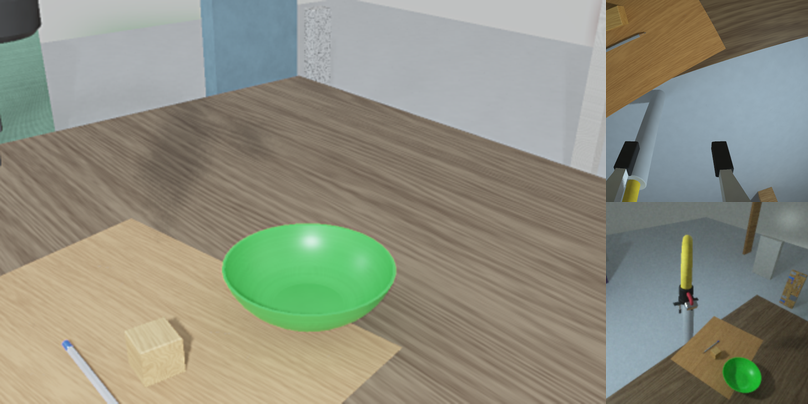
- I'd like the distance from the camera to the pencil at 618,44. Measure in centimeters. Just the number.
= 35.0
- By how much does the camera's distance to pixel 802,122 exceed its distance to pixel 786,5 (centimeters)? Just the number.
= 109.7
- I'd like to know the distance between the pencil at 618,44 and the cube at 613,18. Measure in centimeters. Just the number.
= 7.0
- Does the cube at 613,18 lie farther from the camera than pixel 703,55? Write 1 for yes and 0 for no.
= 0
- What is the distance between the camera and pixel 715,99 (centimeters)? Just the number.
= 125.3
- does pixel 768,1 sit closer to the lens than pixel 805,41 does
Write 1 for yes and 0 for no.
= 1
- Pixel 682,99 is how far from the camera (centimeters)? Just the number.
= 122.5
